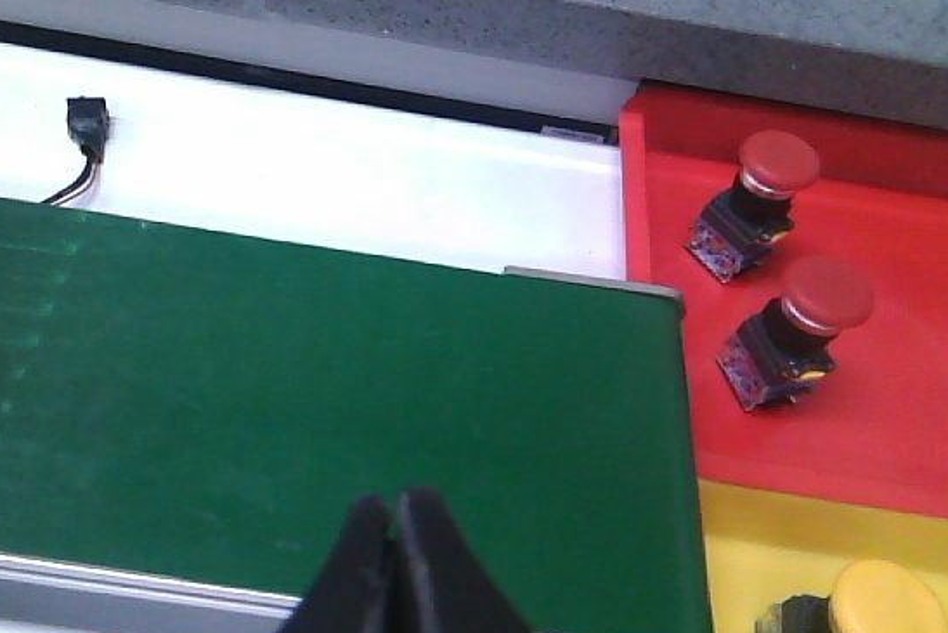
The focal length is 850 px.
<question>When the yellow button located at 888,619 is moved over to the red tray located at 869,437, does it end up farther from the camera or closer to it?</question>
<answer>Farther</answer>
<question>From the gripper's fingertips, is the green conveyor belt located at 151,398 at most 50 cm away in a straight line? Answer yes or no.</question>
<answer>Yes</answer>
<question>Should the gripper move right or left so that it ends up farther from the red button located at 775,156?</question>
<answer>Left</answer>
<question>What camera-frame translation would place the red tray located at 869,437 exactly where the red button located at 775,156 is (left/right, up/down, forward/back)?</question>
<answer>Left by 4.5 cm / up by 13.4 cm / back by 0.2 cm</answer>
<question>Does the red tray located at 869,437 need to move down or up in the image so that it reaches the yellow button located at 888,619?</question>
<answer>Down</answer>
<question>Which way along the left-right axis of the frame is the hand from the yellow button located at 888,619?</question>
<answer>Left</answer>
